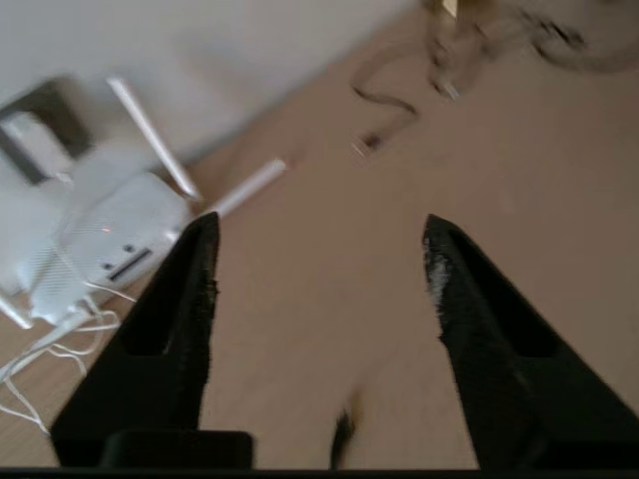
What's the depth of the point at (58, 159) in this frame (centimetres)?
roughly 45.8 cm

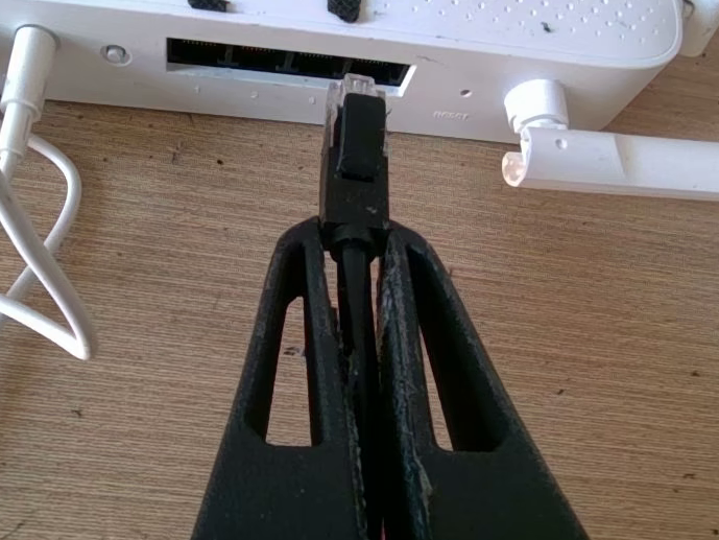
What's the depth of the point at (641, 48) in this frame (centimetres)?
roughly 16.0 cm

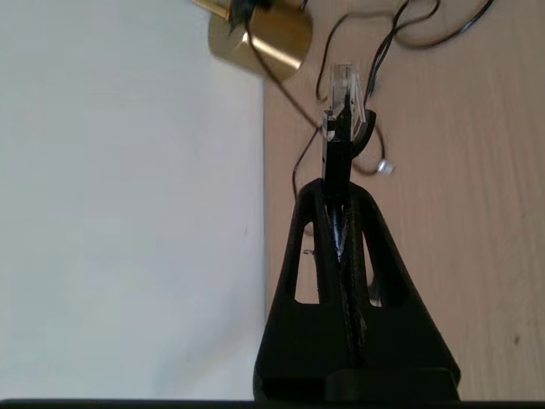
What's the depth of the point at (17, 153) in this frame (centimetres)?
roughly 38.5 cm

